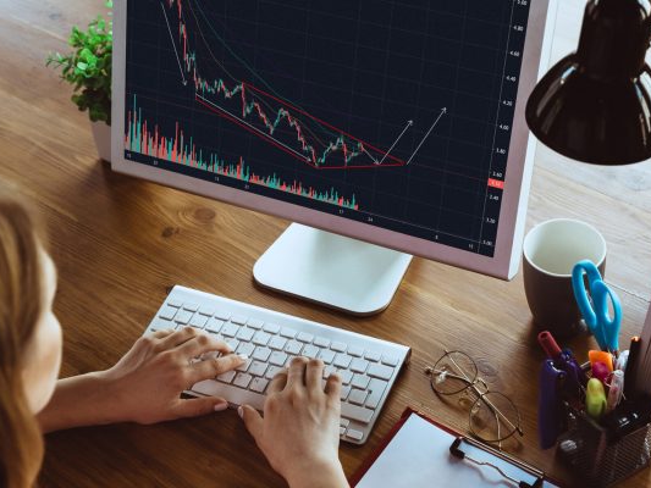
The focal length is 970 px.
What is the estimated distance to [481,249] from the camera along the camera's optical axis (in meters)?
1.07

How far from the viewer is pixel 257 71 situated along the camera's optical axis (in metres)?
1.11

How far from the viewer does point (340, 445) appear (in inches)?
40.6

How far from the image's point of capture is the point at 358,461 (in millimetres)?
1013

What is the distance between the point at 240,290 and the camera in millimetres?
1223

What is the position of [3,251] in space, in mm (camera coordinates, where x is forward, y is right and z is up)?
(732, -236, -6)

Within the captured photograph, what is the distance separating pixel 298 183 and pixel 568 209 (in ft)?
1.32

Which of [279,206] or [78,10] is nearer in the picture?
[279,206]

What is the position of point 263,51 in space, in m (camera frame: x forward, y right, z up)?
(1.10, -0.07, 0.22)

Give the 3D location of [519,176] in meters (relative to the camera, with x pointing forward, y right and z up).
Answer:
(1.01, 0.21, 0.07)

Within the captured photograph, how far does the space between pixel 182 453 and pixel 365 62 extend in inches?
18.1

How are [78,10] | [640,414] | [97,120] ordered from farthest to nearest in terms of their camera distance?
[78,10]
[97,120]
[640,414]

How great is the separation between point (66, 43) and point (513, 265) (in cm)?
95

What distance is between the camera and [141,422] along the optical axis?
106 centimetres

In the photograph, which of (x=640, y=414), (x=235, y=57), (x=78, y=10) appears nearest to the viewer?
(x=640, y=414)

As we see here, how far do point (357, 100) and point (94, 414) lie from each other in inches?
17.3

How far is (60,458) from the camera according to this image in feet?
3.39

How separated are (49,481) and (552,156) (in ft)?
2.68

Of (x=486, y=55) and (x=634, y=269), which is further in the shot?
(x=634, y=269)

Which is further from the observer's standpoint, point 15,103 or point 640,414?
point 15,103

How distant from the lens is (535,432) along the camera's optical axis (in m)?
1.03

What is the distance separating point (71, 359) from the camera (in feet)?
3.76

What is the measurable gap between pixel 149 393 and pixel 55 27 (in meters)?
0.88
